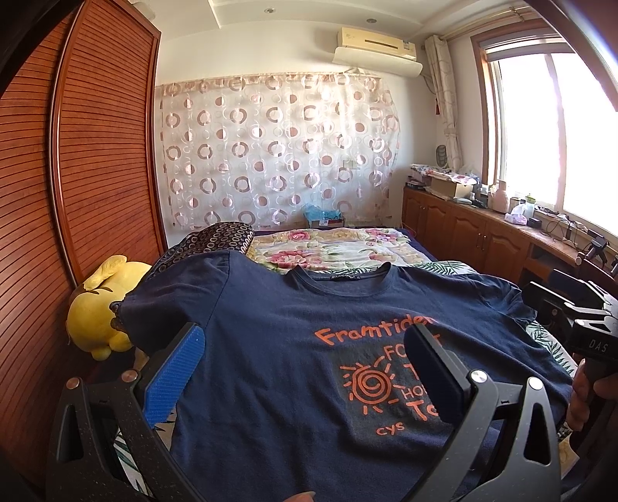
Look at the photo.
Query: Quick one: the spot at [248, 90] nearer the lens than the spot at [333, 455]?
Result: no
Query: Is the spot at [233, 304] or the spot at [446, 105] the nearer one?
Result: Looks like the spot at [233, 304].
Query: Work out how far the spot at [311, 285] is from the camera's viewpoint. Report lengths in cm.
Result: Its depth is about 45.1 cm.
